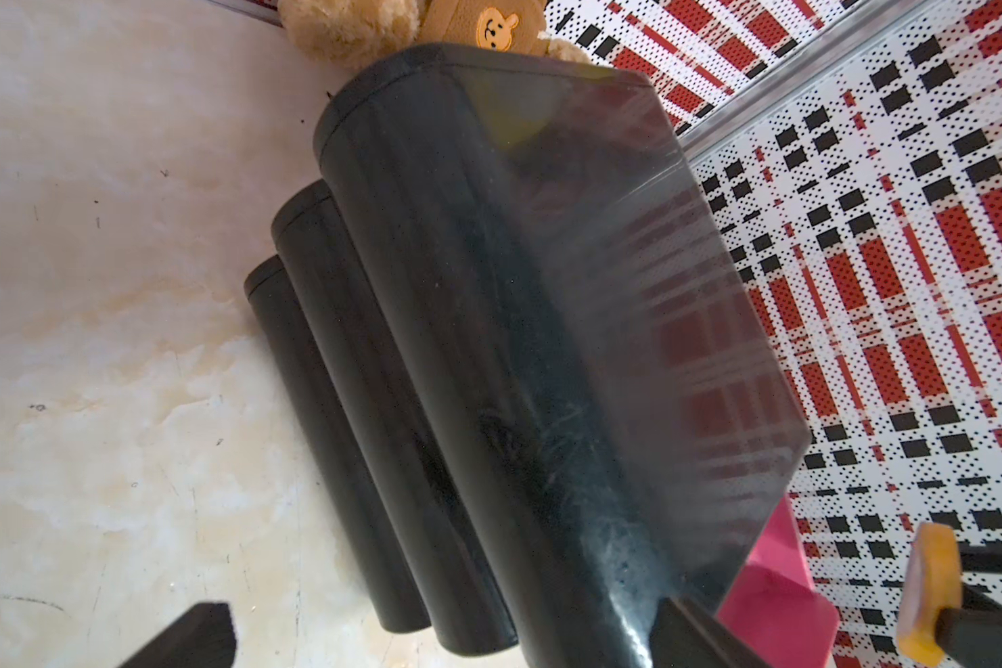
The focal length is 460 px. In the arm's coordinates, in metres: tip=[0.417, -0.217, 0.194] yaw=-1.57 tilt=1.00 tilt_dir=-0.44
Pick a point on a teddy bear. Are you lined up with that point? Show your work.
Teddy bear: pixel (354, 11)
Where the gripper would land, going straight down: (244, 591)
Error right in the picture: about -0.001 m
Error up in the picture: about 0.307 m
Picture right, in the arm's axes = (cos(yaw), sin(yaw)) = (cos(-1.57), sin(-1.57)) = (0.001, -1.000)
Picture up, in the arm's axes = (-sin(yaw), cos(yaw)) = (1.000, 0.001)
Move = error right * picture right + error up * picture up = -0.001 * (0.001, -1.000) + 0.307 * (1.000, 0.001) = (0.307, 0.001) m
Target = tip + move = (0.417, -0.217) + (0.307, 0.001) = (0.724, -0.216) m
Length of the move = sqrt(0.307^2 + 0.001^2) = 0.307 m
Lined up (within 0.02 m)? 0.307 >= 0.02, so no
